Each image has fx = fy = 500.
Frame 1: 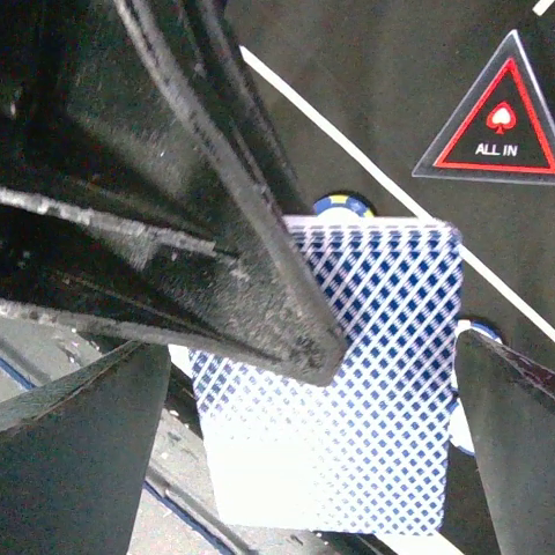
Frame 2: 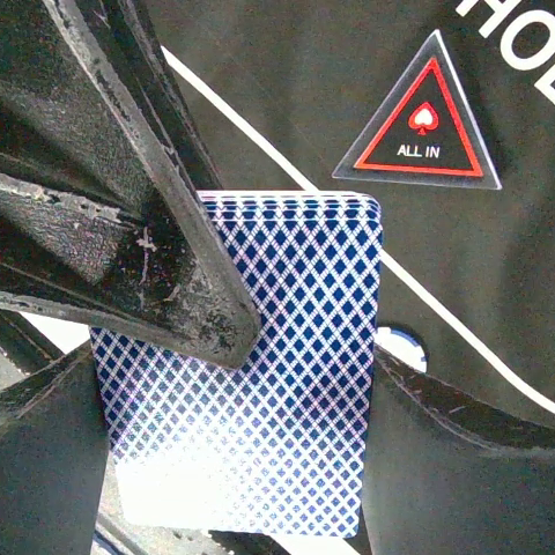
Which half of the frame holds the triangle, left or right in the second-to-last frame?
Right.

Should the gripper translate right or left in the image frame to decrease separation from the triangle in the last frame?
Right.

